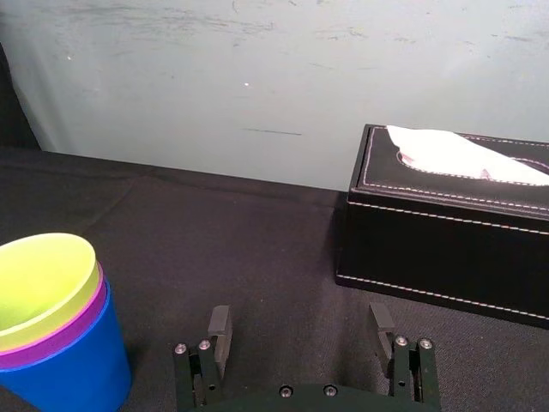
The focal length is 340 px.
Prompt: Give the depth of the yellow-green cup at 43,278 relative to the camera.
Response: Roughly 18.8 cm from the viewpoint.

Prompt: how far away is point 28,380 from the camera in this shot
Response: Maybe 14.9 cm.

Prompt: What depth would a depth sensor at the camera report for point 254,346?
Response: Roughly 24.1 cm from the viewpoint.

Prompt: Range to point 3,203?
Response: Close to 39.0 cm.

Prompt: I'm wondering how far point 488,397 is from the yellow-green cup at 43,278.
Response: About 27.7 cm, straight-line.

Prompt: What depth does the camera see point 190,81 at?
Response: It's about 65.9 cm away.

Prompt: Which one is closer up, point 34,289 or point 87,85?
Response: point 34,289

Prompt: is point 488,397 further away than 16 cm from cam
Response: Yes

